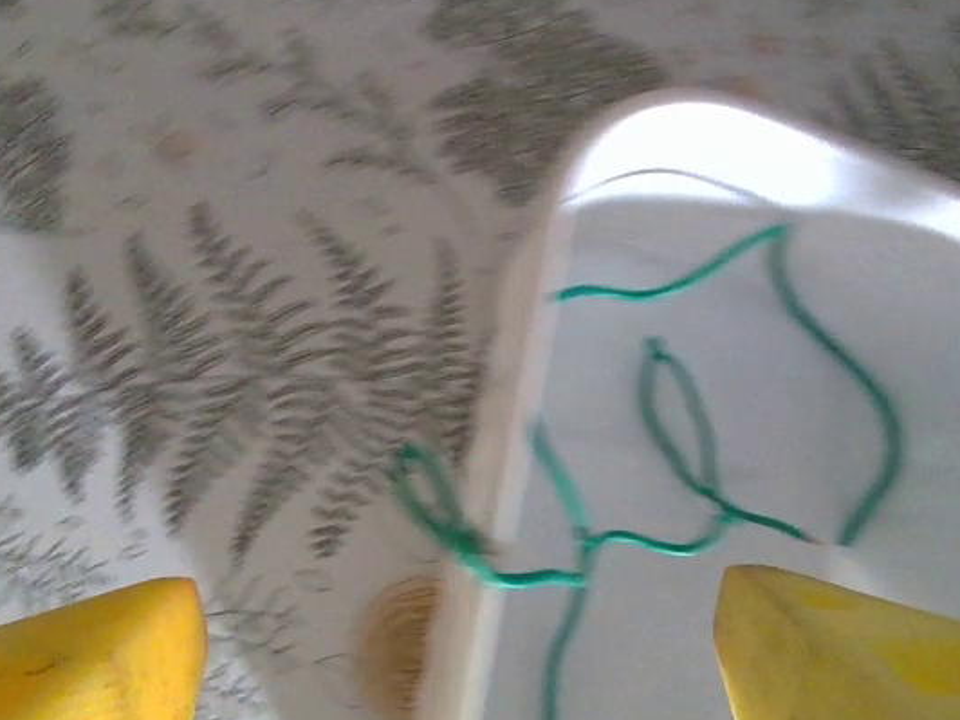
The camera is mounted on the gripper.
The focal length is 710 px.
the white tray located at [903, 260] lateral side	right
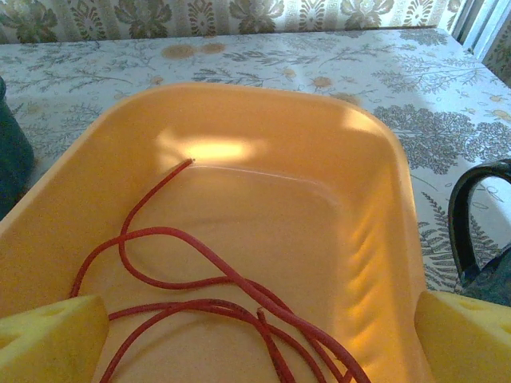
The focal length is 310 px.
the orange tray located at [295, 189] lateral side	right
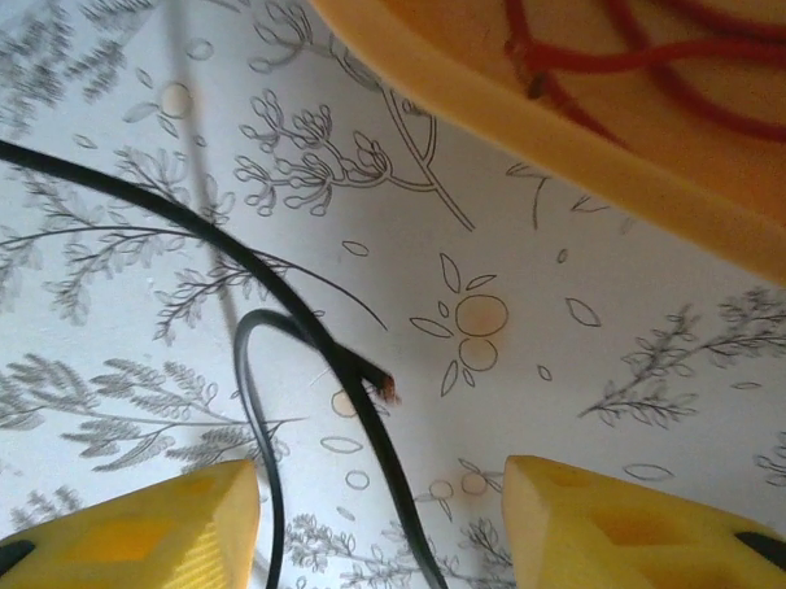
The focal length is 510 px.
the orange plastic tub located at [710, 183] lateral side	right
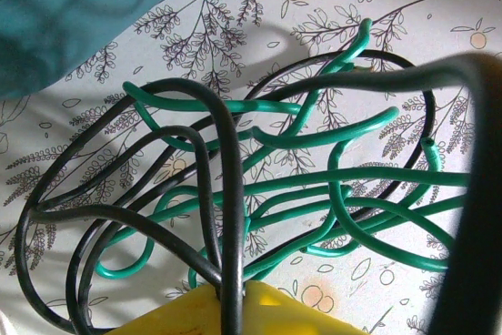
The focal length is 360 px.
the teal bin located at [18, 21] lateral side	left
